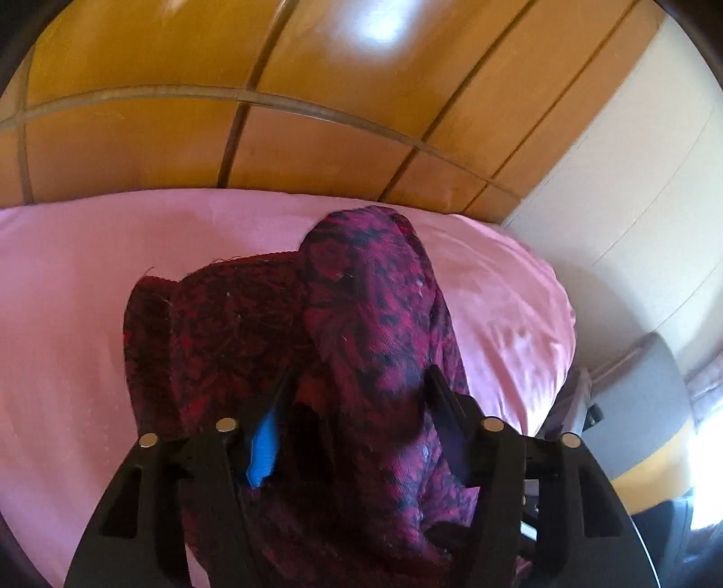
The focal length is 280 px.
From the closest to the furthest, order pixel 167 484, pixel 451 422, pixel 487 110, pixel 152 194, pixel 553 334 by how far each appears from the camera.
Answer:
pixel 167 484
pixel 451 422
pixel 152 194
pixel 487 110
pixel 553 334

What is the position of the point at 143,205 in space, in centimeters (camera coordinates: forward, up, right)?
(28.7, 13.5, -31.1)

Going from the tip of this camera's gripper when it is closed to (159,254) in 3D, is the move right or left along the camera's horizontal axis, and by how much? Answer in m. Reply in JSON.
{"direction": "left", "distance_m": 0.235}

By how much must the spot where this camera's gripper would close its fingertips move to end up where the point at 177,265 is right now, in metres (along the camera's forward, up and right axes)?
(0.133, 0.074, -0.208)

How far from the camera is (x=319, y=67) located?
298 mm

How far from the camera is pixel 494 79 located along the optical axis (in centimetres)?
41.1

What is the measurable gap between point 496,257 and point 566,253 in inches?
18.23

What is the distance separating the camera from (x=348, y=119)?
40.7cm

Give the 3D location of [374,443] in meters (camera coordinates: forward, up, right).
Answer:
(0.091, -0.051, 0.005)

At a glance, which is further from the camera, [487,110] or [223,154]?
[487,110]

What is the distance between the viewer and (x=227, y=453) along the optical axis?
6.1 centimetres

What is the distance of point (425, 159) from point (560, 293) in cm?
66.3

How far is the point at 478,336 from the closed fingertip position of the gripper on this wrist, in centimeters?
35.9

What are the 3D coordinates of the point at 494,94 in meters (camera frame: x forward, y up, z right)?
(0.451, 0.470, 0.303)

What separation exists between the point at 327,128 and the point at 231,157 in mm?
168

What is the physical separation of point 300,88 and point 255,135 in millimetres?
102

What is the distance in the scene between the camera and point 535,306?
2.143ft

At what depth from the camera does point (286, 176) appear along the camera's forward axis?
1.491 feet

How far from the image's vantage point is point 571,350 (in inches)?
24.88

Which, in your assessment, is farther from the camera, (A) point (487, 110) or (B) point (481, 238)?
(B) point (481, 238)

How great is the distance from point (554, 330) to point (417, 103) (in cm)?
64.8

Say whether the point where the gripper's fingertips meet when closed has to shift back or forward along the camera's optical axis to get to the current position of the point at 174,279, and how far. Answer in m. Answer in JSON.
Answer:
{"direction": "forward", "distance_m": 0.121}

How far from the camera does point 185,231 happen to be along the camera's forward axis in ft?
0.979

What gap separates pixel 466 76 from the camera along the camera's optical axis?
39.2 centimetres

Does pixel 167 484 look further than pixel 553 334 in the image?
No

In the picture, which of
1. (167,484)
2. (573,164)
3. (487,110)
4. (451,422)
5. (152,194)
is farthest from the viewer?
(573,164)

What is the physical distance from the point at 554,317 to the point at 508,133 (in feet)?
1.771
